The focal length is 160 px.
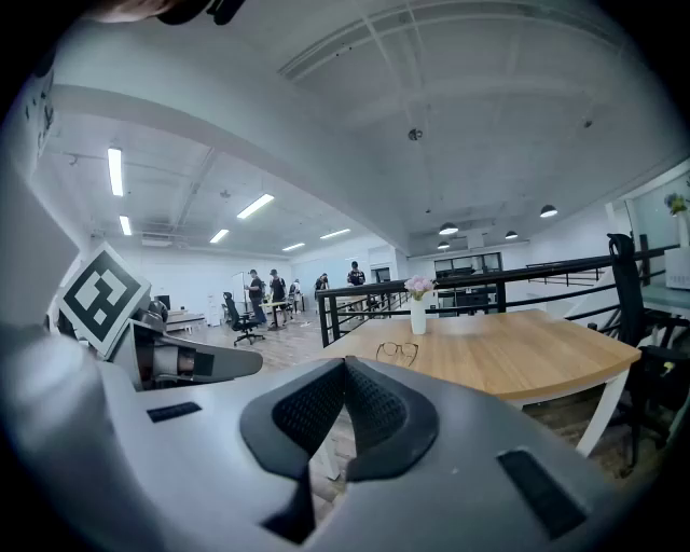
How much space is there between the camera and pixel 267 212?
419.0cm

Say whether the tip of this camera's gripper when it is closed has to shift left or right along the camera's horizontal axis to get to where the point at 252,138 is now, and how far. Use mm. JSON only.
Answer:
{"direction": "left", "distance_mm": 732}

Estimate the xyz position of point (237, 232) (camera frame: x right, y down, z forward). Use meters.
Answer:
(-3.634, -1.503, 4.816)

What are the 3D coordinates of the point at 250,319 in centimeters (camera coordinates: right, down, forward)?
(-209.9, 94.6, 325.2)

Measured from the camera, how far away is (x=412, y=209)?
14.767 feet

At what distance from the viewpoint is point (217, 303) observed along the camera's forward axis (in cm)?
455.3

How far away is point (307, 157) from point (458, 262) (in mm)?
6578

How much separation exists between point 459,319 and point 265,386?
43.29 inches

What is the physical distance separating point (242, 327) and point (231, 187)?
3051 millimetres

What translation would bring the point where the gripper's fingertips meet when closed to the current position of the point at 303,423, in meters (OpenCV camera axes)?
(-0.014, 0.020, -0.043)

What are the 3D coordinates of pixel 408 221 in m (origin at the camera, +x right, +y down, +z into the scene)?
(2.087, -1.855, 5.113)

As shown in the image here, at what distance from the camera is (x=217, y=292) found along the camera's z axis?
4.618m

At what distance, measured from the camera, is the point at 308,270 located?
5760mm

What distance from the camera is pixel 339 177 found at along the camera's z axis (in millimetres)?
2029

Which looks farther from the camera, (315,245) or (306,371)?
(315,245)

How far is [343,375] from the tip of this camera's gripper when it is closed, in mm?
16

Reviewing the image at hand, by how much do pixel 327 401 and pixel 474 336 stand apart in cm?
78.4

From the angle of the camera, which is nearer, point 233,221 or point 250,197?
point 250,197

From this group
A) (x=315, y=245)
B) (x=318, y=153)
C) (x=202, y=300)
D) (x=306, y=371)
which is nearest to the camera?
(x=306, y=371)

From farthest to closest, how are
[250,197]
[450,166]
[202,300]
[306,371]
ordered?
1. [202,300]
2. [250,197]
3. [450,166]
4. [306,371]

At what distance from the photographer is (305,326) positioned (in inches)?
168.86

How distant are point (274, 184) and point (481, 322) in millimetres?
4094

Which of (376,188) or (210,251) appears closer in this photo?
(376,188)

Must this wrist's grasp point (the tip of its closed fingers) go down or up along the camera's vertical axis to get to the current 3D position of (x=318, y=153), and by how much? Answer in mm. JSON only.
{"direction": "up", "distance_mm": 1543}

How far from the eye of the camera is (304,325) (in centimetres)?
437.5

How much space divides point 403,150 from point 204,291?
6.572m

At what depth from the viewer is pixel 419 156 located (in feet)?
8.726
